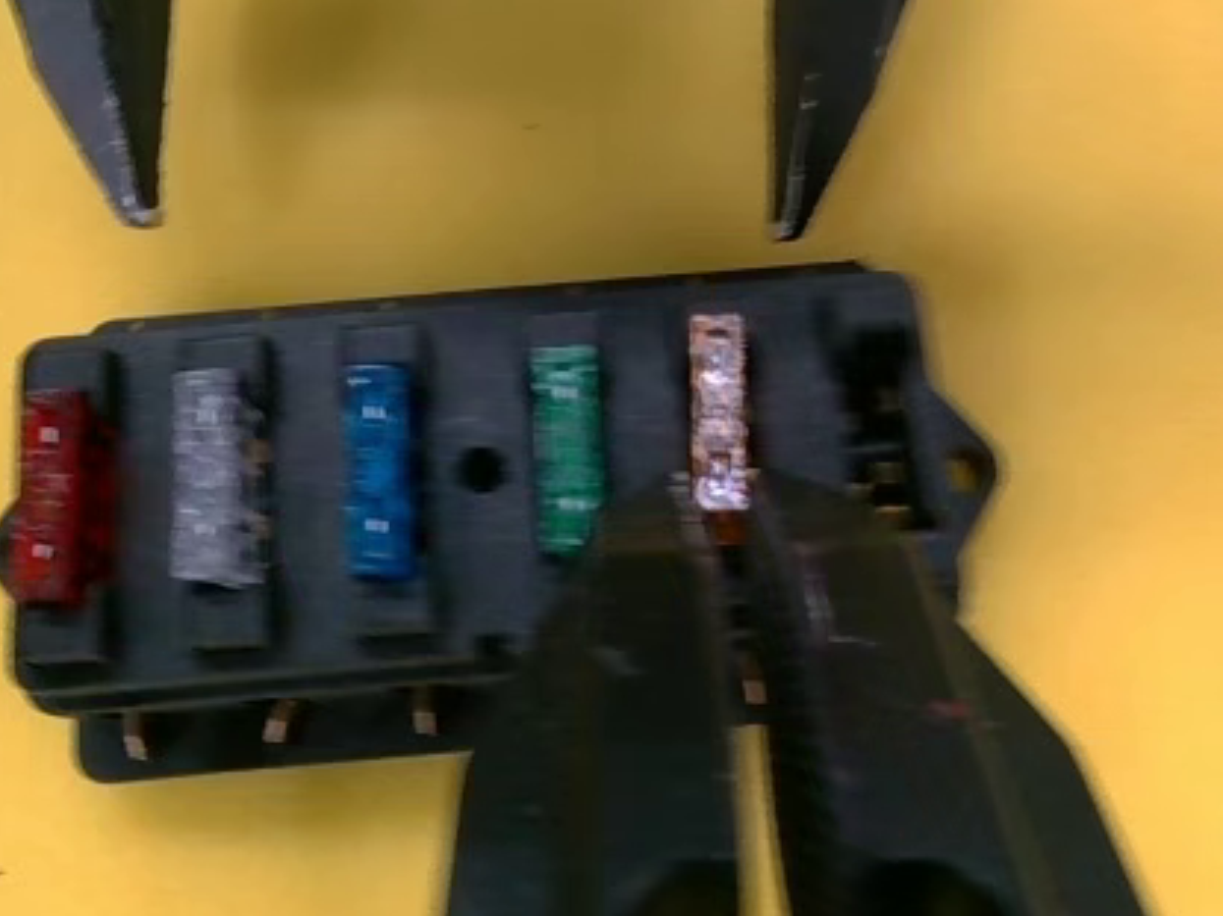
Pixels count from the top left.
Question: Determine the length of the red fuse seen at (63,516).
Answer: The length of the red fuse seen at (63,516) is about 0.02 meters.

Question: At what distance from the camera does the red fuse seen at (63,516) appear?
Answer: From the lens, the red fuse seen at (63,516) is about 0.11 meters away.

